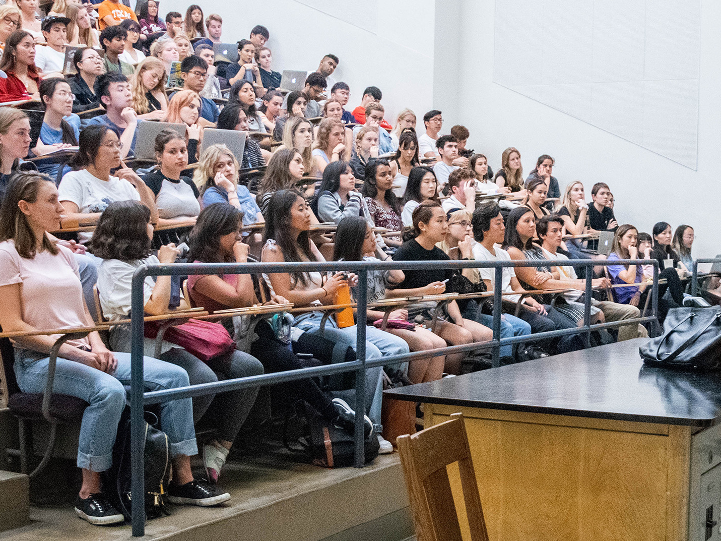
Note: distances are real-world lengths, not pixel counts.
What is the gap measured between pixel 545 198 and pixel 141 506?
6735mm

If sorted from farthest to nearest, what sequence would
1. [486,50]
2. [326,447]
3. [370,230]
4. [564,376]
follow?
1. [486,50]
2. [370,230]
3. [326,447]
4. [564,376]

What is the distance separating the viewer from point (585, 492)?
2.75 metres

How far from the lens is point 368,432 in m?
4.71

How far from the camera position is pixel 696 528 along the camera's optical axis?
2.69 metres

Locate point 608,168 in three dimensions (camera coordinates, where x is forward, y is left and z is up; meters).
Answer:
(11.76, -2.76, 1.14)

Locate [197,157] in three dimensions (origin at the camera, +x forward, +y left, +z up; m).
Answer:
(6.58, 0.95, 0.66)

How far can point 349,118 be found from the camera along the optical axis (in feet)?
37.2

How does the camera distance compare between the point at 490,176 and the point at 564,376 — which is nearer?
the point at 564,376

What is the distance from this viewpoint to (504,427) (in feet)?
9.42

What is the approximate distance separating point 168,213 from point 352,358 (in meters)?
1.53

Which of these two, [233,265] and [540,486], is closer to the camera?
[540,486]

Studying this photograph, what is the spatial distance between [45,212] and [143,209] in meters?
0.39

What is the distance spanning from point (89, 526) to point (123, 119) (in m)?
4.33

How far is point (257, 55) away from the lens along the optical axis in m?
12.3

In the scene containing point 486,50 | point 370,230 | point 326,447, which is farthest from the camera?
point 486,50

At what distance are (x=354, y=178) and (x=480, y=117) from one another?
16.0 feet

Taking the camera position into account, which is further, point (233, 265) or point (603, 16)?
point (603, 16)

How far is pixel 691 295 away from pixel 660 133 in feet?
12.5

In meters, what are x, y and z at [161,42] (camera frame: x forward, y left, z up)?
(9.53, 1.66, 1.93)

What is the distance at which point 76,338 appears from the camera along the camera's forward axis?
399cm

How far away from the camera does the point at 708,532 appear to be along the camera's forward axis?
110 inches

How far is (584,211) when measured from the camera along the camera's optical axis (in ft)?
34.4
